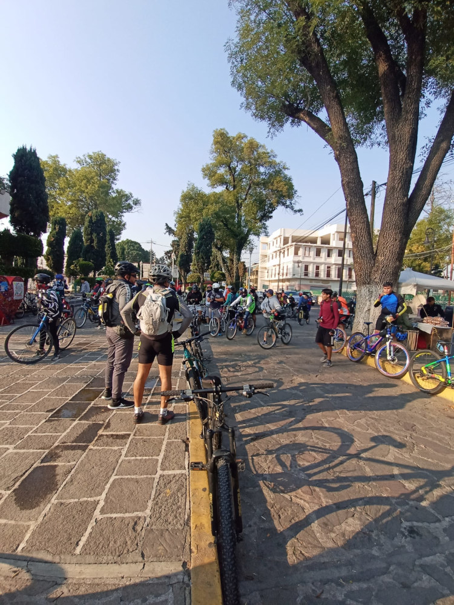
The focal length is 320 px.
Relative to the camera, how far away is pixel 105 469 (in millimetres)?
2807

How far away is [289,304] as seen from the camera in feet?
61.3

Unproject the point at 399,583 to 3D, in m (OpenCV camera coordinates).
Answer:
(1.03, 1.68, 1.91)

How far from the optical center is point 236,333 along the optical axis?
11.5 meters

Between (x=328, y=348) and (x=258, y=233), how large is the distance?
26.0 metres

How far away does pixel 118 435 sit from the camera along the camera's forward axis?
3.41m

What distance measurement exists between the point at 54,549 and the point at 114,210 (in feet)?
133

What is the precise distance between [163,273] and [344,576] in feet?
9.78

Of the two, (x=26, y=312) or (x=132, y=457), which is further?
(x=26, y=312)

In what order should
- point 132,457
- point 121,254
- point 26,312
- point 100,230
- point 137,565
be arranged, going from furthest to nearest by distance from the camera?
point 121,254 → point 100,230 → point 26,312 → point 132,457 → point 137,565

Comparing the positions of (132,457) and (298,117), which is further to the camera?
(298,117)

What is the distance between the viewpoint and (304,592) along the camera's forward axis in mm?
1837

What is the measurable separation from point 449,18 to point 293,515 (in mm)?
10293

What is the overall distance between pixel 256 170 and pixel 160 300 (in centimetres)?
3075

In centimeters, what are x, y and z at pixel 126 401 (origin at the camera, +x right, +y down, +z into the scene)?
(-133, 131, 421)

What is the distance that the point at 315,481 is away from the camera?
2850 millimetres

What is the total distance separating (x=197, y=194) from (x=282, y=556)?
32.7 metres

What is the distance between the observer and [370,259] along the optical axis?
27.0ft

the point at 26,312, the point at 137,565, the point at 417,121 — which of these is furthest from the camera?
the point at 26,312

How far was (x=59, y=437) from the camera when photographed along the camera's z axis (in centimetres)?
334

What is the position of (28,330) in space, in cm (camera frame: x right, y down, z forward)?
(-379, 54, 607)

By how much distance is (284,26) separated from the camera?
784 cm

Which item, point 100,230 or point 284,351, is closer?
point 284,351
